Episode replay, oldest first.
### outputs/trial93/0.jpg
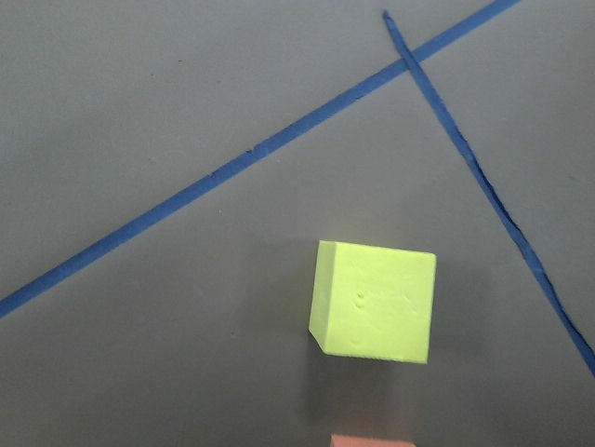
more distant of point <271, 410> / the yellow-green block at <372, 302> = point <271, 410>
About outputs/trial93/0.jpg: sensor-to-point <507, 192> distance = 32 cm
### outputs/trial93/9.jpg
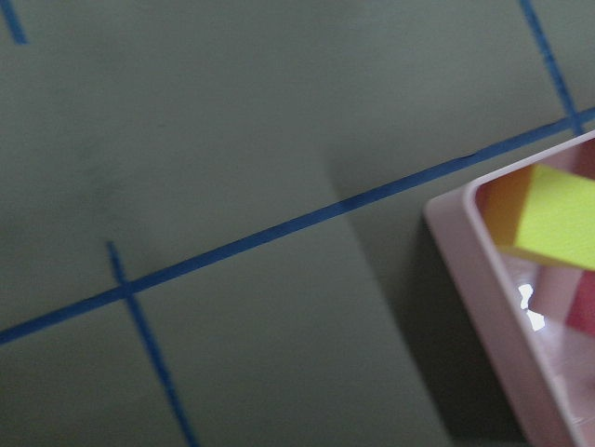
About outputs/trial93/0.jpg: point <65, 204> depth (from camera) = 28 cm
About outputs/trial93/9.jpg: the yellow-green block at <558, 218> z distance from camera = 32 cm
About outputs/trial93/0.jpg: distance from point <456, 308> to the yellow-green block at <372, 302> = 11 cm
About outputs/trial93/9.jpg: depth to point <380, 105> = 35 cm
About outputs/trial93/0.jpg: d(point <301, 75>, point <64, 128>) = 16 cm
